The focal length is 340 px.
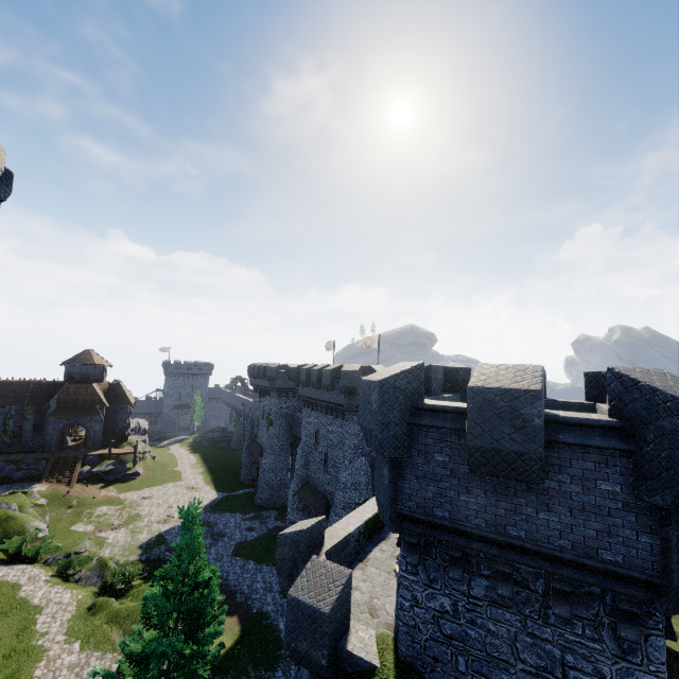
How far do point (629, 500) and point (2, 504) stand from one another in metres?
45.3

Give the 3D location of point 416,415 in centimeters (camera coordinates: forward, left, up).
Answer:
(811, -184, -181)

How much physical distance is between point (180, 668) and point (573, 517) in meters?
15.7

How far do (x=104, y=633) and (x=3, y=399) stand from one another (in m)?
43.0

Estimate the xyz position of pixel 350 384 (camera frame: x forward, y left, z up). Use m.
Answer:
(25.62, -0.84, -3.40)

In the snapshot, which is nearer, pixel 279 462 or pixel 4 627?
pixel 4 627

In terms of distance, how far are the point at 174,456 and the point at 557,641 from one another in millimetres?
64393

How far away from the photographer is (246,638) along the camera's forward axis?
70.0 ft

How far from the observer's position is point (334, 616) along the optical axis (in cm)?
877

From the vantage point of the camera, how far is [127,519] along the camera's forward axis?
35719 millimetres

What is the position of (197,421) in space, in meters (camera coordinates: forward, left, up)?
(78.00, 32.54, -18.89)

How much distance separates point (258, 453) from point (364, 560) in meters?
33.3

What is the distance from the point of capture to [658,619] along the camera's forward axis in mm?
6012

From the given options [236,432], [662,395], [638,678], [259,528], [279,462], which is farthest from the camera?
[236,432]

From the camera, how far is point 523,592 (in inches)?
278

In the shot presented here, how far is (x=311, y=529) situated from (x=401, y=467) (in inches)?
239

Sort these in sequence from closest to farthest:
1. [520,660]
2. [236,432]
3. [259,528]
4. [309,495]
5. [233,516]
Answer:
[520,660]
[309,495]
[259,528]
[233,516]
[236,432]

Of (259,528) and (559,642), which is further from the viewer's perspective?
(259,528)

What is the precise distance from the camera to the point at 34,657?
54.5 feet

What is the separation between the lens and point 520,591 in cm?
709

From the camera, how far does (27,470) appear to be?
40188 millimetres

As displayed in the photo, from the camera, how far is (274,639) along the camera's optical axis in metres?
21.3

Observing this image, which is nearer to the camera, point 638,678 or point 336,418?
point 638,678
